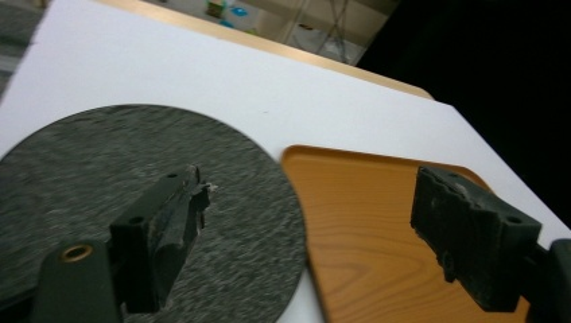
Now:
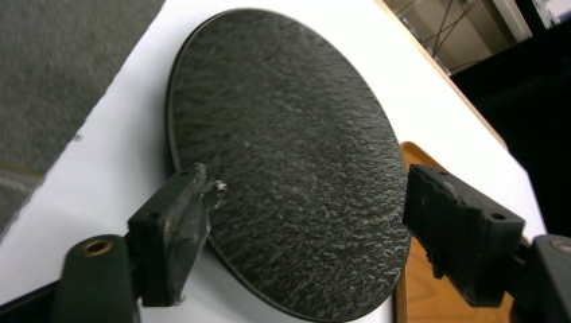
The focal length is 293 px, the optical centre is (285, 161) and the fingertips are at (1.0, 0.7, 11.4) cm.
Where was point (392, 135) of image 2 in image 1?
[263, 152]
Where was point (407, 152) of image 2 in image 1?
[296, 155]
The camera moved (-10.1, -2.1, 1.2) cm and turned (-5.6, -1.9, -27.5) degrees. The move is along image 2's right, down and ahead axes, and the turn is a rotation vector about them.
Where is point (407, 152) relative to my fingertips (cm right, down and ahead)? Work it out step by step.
Match in image 1: (296, 155)
Lens distortion: small
Corrected for the turn = (296, 155) rotated by (5.6, 1.9, 27.5) degrees = (314, 135)
Disparity in x = 314 - 407 = -93 px
Pixels from centre = 314 - 285 = 29 px
Depth = (focal length * move right - pixels from centre * move ahead) / disparity = (293 * (-10.1) - 29 * 1.2) / (-93) = (-2959.3 - 34.8) / (-93) = -2994.1 / (-93) = 32.2 cm
Right of the camera = (x - centre x) * depth / focal length = (407 - 285) * 32.2 / 293 = 13.4 cm
Down from the camera = (y - centre y) * depth / focal length = (152 - 161) * 32.2 / 293 = -1.0 cm
From the fingertips = (right, down, depth) - fingertips = (13.4, -1.0, 32.2) - (1.0, 0.7, 11.4) = (12.4, -1.7, 20.8) cm
Would the fingertips close on that exact spot? no
